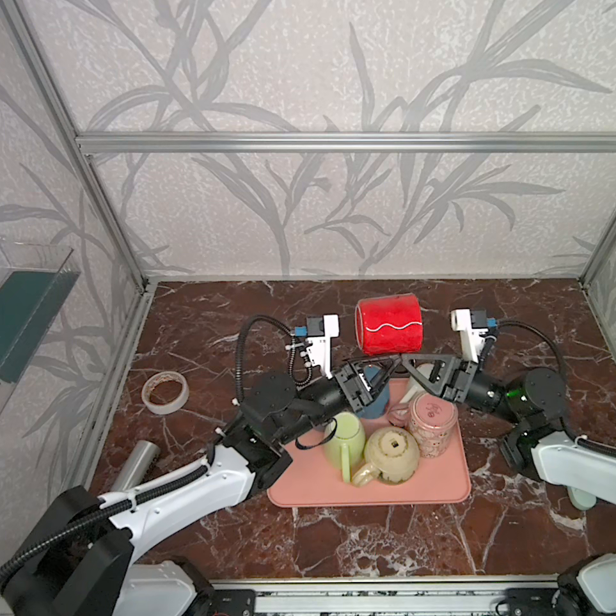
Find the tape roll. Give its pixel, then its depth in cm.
(174, 405), 98.4 cm
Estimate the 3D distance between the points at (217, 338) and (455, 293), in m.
0.610
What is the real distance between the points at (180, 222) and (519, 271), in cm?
89.1
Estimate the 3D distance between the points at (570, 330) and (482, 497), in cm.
49.5
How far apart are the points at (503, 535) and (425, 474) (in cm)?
16.8
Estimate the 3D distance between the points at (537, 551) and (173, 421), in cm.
73.7
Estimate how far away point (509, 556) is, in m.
0.817
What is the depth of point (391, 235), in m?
1.187
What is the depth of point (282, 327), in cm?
67.6
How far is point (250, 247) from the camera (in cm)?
120.8
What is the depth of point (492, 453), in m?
0.933
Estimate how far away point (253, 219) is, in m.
1.142
